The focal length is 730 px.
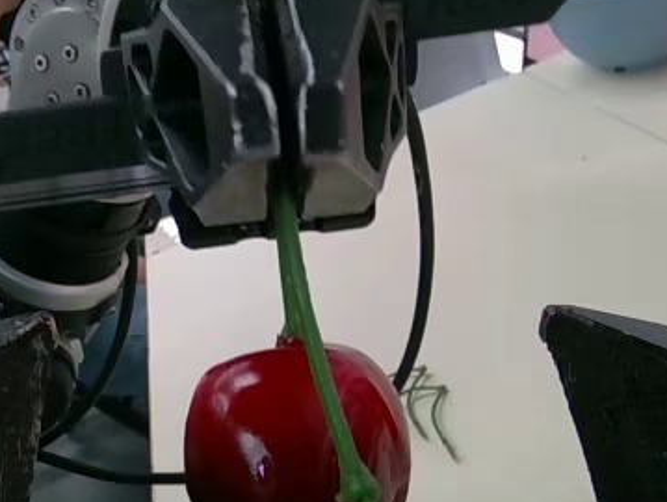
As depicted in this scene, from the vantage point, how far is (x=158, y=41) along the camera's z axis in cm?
9.1

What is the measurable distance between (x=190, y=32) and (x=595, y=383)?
0.215 feet

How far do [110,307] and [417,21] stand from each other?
0.652 ft

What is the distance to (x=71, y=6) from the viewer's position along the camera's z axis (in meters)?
0.214

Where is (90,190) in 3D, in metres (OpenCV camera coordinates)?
(-0.045, -0.011, 0.131)

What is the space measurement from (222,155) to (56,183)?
63mm

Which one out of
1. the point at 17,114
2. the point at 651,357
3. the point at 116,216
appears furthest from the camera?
the point at 116,216

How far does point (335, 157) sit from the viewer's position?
8.0cm

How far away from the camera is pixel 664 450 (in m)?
0.080

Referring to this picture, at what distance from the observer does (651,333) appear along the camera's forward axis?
0.085m

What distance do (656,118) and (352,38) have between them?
53.9 cm

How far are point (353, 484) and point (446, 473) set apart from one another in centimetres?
27.3

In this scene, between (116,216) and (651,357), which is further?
(116,216)

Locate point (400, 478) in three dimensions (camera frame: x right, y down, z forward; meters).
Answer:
(0.009, 0.033, 0.105)

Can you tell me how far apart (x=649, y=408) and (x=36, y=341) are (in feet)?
0.239

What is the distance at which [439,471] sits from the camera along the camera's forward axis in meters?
0.349

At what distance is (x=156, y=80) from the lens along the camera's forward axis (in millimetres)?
92

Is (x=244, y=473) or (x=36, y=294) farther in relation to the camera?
(x=36, y=294)

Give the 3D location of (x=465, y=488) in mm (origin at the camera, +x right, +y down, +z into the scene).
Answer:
(59, 108, 337)

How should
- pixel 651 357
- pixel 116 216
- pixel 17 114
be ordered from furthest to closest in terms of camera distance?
pixel 116 216, pixel 17 114, pixel 651 357

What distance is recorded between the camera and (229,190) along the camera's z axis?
0.083 meters

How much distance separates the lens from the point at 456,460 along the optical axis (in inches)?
13.89

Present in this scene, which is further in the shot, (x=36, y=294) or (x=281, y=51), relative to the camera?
(x=36, y=294)
